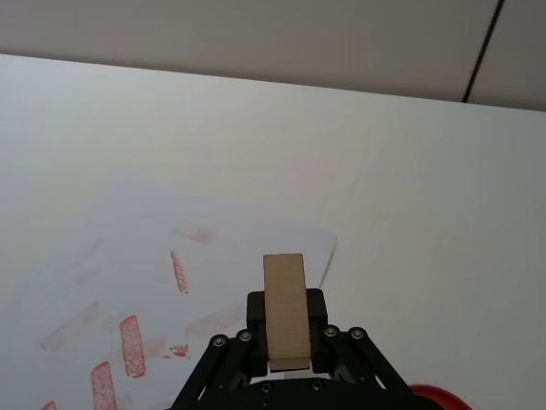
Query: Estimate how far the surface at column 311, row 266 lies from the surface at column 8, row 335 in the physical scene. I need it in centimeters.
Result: 21.6cm
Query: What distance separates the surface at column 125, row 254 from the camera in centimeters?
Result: 28.7cm
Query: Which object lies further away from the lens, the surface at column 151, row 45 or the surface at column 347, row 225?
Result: the surface at column 151, row 45
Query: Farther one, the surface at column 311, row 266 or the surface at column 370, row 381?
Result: the surface at column 311, row 266
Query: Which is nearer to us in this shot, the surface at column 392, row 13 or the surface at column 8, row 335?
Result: the surface at column 8, row 335
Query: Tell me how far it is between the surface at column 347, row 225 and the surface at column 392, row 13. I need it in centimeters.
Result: 18.2cm
